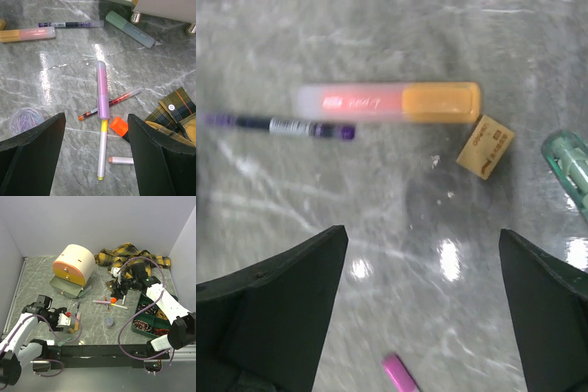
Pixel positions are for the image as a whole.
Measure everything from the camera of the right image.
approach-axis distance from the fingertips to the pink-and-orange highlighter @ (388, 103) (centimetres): 8.6
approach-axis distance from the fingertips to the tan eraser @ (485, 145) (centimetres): 6.3
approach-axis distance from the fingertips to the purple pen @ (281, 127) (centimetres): 9.4
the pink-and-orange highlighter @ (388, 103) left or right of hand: left
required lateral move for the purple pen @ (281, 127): left
